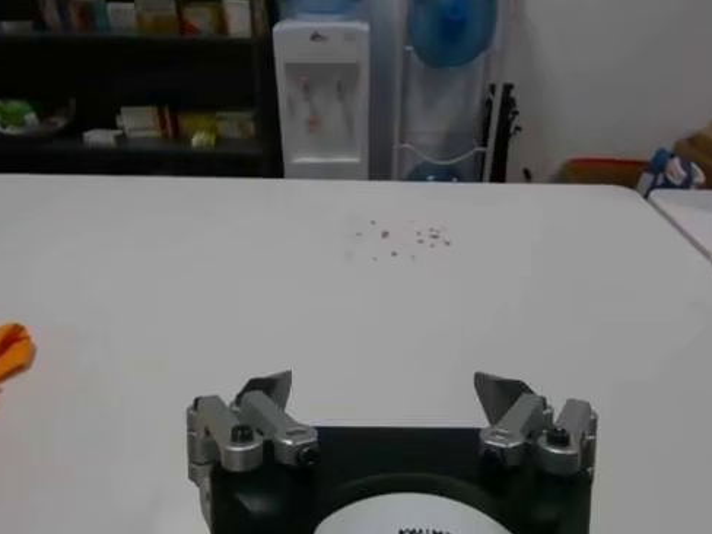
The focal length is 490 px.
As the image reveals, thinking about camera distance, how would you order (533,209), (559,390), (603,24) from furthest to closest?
1. (603,24)
2. (533,209)
3. (559,390)

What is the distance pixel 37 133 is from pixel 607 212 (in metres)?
1.935

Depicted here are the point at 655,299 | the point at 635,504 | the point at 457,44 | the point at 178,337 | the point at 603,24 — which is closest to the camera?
the point at 635,504

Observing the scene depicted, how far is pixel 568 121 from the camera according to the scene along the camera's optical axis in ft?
6.183

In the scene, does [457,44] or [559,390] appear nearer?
[559,390]

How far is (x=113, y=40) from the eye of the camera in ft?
5.223

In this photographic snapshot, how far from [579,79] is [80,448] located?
6.515ft

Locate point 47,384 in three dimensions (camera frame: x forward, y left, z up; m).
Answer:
(0.352, 0.226, -0.086)

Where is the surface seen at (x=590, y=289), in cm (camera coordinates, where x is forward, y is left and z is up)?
(44.7, -21.9, -2.1)

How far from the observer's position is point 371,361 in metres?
0.371

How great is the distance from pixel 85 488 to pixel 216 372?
10.9 cm

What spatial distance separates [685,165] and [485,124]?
69.8 cm

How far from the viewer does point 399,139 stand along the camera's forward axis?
1.866m

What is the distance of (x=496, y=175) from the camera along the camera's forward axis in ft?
6.178

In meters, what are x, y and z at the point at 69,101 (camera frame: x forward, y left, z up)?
(1.913, 1.131, 0.652)

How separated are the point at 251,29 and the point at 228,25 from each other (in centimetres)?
16.3

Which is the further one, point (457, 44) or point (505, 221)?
point (457, 44)

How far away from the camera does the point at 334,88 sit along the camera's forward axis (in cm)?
153.5

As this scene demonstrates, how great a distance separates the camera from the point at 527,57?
1.774 m

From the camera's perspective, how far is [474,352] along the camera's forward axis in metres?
0.378

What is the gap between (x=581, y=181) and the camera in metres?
1.934

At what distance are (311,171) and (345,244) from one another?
3.925ft
